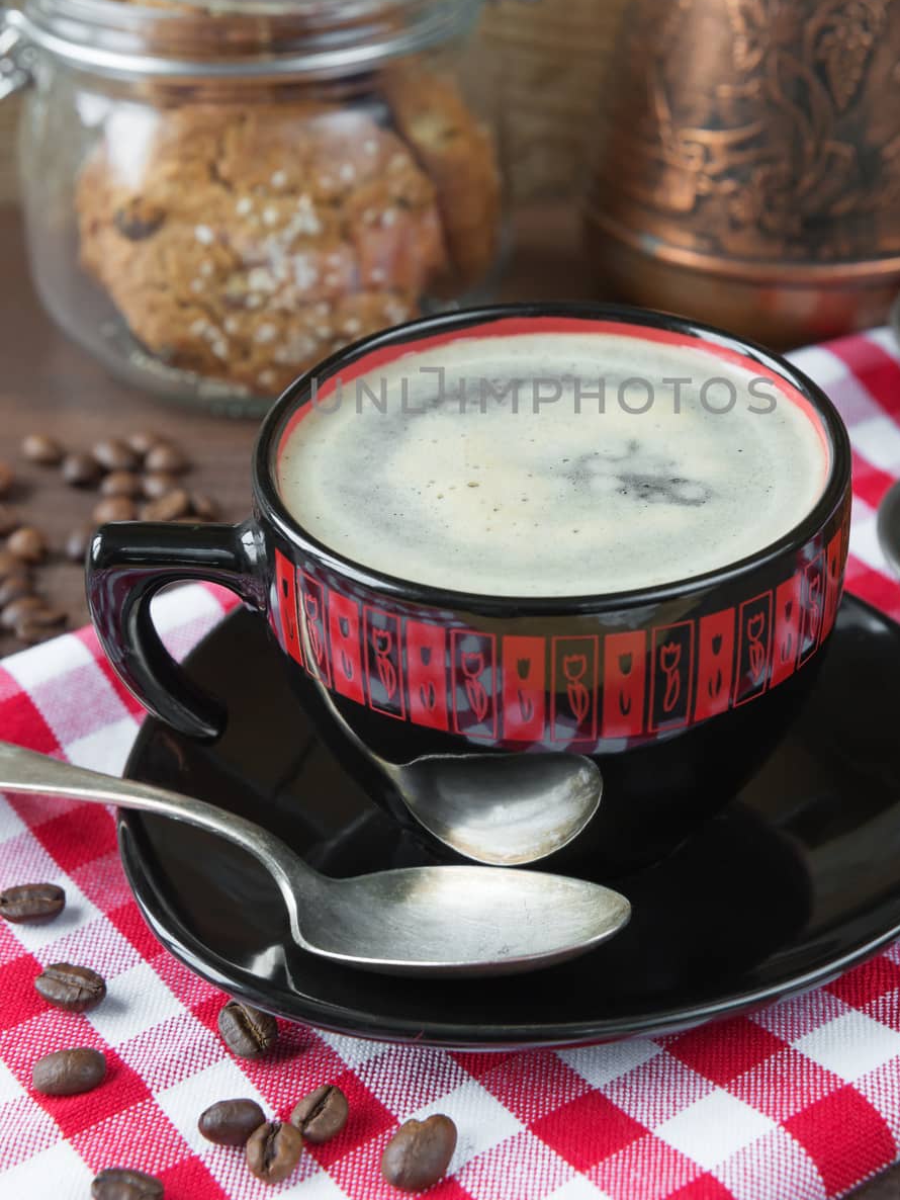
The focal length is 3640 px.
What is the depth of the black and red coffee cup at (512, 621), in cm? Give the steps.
Endpoints: (85, 582), (844, 582)
True size ≈ 13.1 cm
Apparent size = 844 − 85 = 759 px
Depth = focal length × true size / apparent size = 3640 × 13.1 / 759 = 62.8 cm
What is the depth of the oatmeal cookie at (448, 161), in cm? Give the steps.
Endpoints: (405, 62), (482, 277)
True size ≈ 5.1 cm
Apparent size = √((482 − 405)² + (277 − 62)²) = 228 px
Depth = focal length × true size / apparent size = 3640 × 5.1 / 228 = 81.4 cm
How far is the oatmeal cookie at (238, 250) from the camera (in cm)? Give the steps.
Endpoints: (79, 252), (445, 252)
True size ≈ 8.0 cm
Apparent size = 445 − 79 = 366 px
Depth = focal length × true size / apparent size = 3640 × 8.0 / 366 = 79.6 cm
